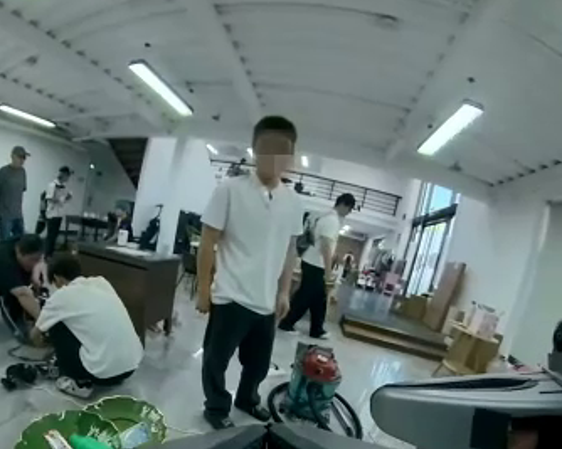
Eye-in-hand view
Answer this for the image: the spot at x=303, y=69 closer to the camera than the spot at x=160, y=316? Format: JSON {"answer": false}
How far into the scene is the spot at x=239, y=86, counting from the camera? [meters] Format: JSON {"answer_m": 3.00}
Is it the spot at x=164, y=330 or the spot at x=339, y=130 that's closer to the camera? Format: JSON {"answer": "spot at x=164, y=330"}
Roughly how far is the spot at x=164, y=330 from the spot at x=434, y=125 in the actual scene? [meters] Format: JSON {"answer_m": 3.75}
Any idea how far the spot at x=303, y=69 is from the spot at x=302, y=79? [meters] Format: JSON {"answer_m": 0.18}
